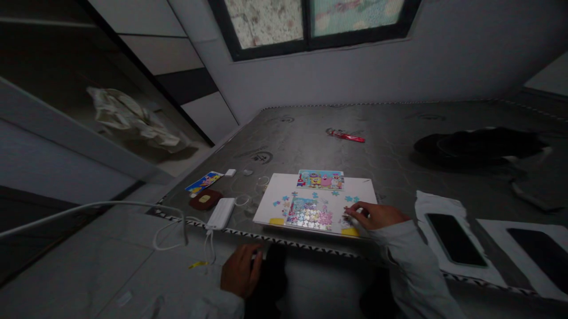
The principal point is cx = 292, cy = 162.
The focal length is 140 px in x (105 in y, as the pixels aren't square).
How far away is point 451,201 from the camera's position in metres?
0.485

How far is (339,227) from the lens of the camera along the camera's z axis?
357mm

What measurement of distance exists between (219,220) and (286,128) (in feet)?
2.817

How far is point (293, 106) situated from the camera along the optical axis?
1.383 metres

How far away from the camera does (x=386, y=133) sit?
84.5 cm

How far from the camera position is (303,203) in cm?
41.8

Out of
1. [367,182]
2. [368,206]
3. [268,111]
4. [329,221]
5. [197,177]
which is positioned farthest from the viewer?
[268,111]

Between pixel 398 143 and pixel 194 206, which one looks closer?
pixel 194 206

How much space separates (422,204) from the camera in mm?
487

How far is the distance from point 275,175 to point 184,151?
143.1 centimetres

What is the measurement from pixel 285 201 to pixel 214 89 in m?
1.661

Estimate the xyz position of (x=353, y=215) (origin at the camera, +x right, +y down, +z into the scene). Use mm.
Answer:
(136, 158, 309)

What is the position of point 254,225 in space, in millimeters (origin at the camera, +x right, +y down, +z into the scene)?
(-143, 314, 515)

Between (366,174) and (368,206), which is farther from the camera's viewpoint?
(366,174)

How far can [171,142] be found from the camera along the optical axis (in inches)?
46.85

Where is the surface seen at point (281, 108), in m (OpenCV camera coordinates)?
(-0.118, -0.726, 1.403)

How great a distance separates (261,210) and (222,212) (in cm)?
22.9

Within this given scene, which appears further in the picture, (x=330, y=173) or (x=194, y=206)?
(x=194, y=206)

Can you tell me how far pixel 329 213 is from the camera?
0.386 meters

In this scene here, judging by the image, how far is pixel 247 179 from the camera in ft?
2.219

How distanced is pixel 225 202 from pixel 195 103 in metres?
1.186

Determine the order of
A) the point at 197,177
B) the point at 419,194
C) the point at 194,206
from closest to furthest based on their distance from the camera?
the point at 419,194, the point at 194,206, the point at 197,177

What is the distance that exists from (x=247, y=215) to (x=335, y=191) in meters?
0.366
